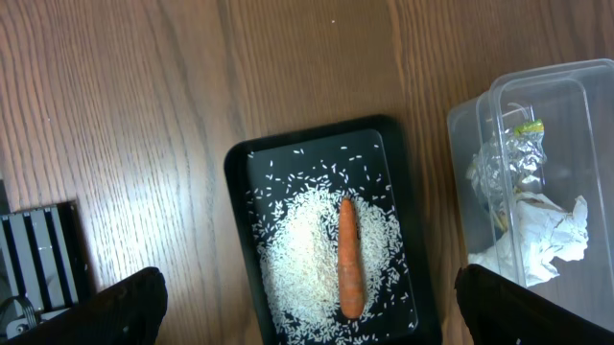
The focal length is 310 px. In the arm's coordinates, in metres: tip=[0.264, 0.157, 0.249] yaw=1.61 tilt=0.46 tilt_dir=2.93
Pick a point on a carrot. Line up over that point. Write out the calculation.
Carrot: pixel (350, 259)
Going straight down, the gripper lands at: (279, 200)
Offset right in the image ≈ 0.079 m
Offset up in the image ≈ -0.064 m
Image right, in the arm's axes = (cos(yaw), sin(yaw)) = (cos(1.61), sin(1.61)) = (-0.039, 0.999)
Image up, in the arm's axes = (-sin(yaw), cos(yaw)) = (-0.999, -0.039)
Move = offset right * image right + offset up * image up = 0.079 * (-0.039, 0.999) + (-0.064) * (-0.999, -0.039) = (0.061, 0.081) m
New position = tip + move = (0.264, 0.157) + (0.061, 0.081) = (0.325, 0.238) m
Length of the move = sqrt(0.061^2 + 0.081^2) = 0.101 m
Lined up before moving (within 0.02 m)? 0.101 >= 0.02, so no
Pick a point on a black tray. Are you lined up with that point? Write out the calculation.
Black tray: pixel (238, 193)
Going straight down, the gripper lands at: (279, 200)
Offset right in the image ≈ -0.047 m
Offset up in the image ≈ 0.009 m
Image right, in the arm's axes = (cos(yaw), sin(yaw)) = (cos(1.61), sin(1.61)) = (-0.039, 0.999)
Image up, in the arm's axes = (-sin(yaw), cos(yaw)) = (-0.999, -0.039)
Move = offset right * image right + offset up * image up = -0.047 * (-0.039, 0.999) + 0.009 * (-0.999, -0.039) = (-0.007, -0.047) m
New position = tip + move = (0.264, 0.157) + (-0.007, -0.047) = (0.257, 0.110) m
Length of the move = sqrt((-0.007)^2 + (-0.047)^2) = 0.048 m
Lined up (within 0.02 m)? 0.048 >= 0.02, so no
